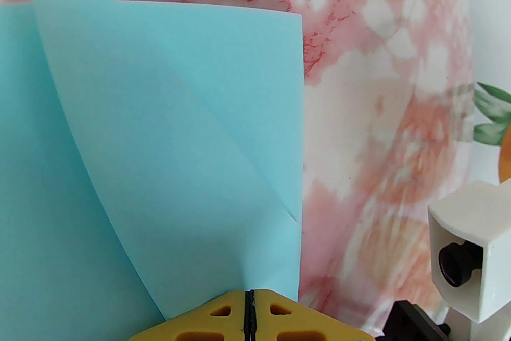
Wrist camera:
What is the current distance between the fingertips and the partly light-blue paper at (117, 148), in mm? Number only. 55
